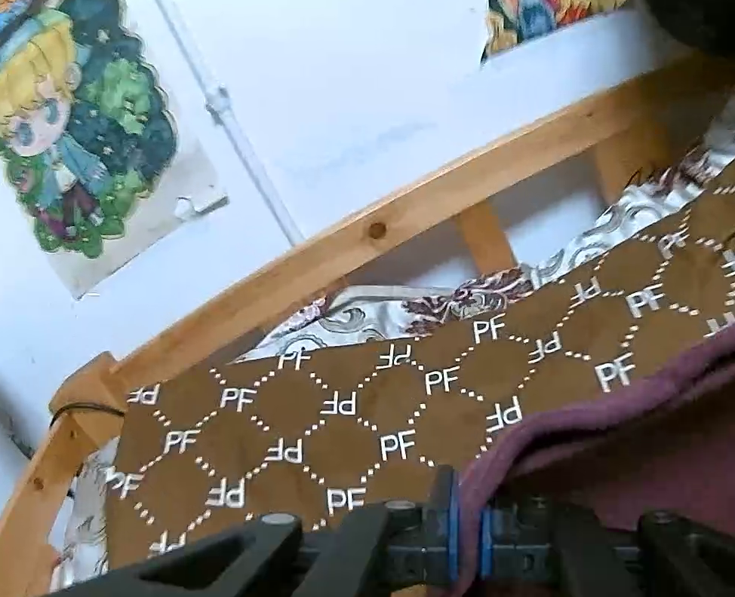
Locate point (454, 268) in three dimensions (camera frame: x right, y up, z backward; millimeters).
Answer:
(106, 37, -679)

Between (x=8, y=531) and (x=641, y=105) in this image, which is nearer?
(x=8, y=531)

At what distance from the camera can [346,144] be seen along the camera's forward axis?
0.667 metres

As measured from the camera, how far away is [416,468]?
0.469m

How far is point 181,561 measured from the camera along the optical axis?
0.079 m

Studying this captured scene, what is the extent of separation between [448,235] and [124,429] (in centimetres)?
42.1

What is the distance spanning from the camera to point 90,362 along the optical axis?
26.89 inches

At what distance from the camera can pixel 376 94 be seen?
649 millimetres

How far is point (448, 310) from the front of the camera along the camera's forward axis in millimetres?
625

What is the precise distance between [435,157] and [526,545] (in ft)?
2.060

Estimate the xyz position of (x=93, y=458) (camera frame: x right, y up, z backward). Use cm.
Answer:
(-31.6, -17.0, -56.1)

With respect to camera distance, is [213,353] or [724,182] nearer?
[724,182]

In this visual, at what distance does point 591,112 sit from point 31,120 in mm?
707

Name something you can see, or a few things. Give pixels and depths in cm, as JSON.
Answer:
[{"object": "brown blanket", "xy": [342, 424], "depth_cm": 51.6}]

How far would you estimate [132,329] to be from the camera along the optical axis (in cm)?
71.6

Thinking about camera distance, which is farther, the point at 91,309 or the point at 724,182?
the point at 91,309

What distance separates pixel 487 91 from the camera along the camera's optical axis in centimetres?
65.3

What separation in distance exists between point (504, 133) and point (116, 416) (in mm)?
605
